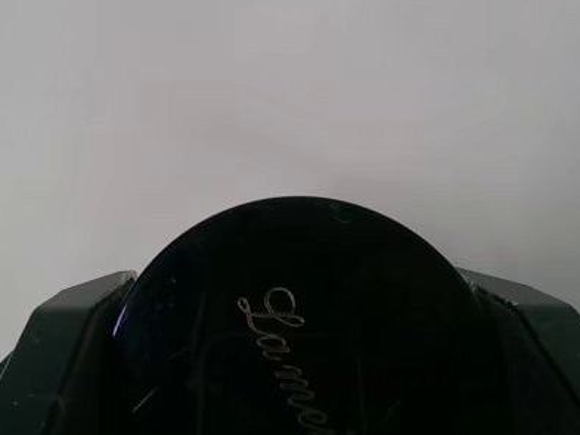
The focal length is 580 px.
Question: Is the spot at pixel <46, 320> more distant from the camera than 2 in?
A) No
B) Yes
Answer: B

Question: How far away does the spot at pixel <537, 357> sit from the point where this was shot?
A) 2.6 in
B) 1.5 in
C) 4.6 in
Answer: A

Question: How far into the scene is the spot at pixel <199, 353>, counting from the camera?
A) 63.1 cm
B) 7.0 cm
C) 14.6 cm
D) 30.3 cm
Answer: B

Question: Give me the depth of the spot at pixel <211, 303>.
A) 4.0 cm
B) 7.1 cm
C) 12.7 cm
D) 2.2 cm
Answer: B

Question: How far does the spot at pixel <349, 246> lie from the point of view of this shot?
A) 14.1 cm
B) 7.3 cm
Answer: B

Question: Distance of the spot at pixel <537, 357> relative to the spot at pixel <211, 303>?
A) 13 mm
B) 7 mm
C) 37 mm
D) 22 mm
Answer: C

